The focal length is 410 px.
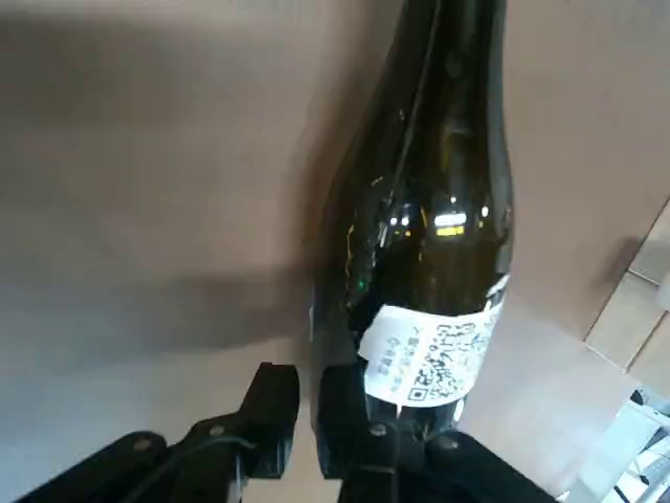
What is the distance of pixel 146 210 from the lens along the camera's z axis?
0.535ft

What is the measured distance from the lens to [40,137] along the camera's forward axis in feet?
0.443

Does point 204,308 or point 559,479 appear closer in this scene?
point 204,308

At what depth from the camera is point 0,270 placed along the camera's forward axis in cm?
14.8

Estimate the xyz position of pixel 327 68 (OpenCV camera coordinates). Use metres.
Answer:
(-0.005, -0.079, 0.170)

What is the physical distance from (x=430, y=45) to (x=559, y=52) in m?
0.148

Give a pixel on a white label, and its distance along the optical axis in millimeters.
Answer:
[434, 351], 158 millimeters

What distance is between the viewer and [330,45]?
0.546 ft

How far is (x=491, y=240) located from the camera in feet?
0.482

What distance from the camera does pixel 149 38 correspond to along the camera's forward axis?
0.136 metres

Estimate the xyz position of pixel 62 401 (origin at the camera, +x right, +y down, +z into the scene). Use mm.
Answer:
(-128, 68, 186)

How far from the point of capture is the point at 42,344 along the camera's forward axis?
0.554ft

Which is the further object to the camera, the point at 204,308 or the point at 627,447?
the point at 627,447

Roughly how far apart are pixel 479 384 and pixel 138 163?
35.6cm

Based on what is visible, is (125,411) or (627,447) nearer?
(125,411)

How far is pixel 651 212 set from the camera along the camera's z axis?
1.273 feet

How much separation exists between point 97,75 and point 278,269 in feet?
0.369

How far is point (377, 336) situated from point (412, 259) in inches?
1.39
